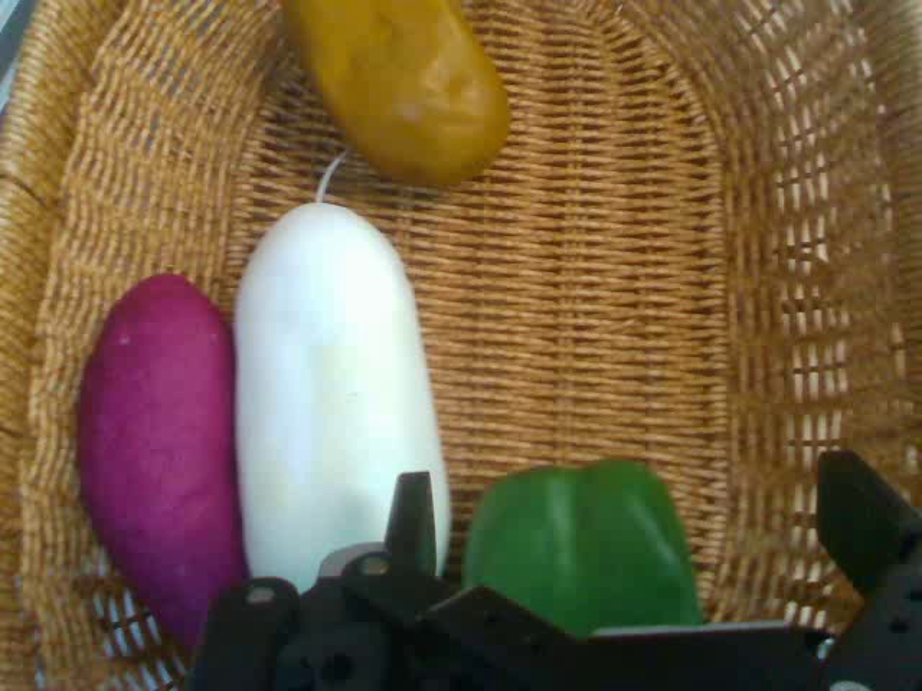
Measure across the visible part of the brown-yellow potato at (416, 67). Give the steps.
Actual size ≈ 5.1 cm
Opposite edges: (331, 113), (474, 37)
Size in pixels = √((474 − 331)² + (113 − 37)²) = 162 px
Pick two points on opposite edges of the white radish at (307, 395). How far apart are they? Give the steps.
Actual size ≈ 5.6 cm
Opposite edges: (236, 404), (428, 380)
Size in pixels = √((428 − 236)² + (404 − 380)²) = 193 px
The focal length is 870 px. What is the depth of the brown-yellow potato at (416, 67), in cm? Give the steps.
Depth = focal length × actual size ÷ size in pixels = 870 × 5.1 ÷ 162 = 27.4 cm
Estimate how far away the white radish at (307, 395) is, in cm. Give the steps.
Depth = focal length × actual size ÷ size in pixels = 870 × 5.6 ÷ 193 = 25.2 cm
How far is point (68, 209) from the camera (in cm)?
25.1
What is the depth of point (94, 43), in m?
0.262
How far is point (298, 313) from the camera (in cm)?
25.2
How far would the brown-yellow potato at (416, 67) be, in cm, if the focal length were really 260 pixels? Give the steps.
Depth = focal length × actual size ÷ size in pixels = 260 × 5.1 ÷ 162 = 8.2 cm
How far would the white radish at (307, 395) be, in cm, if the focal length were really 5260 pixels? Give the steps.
Depth = focal length × actual size ÷ size in pixels = 5260 × 5.6 ÷ 193 = 152.6 cm
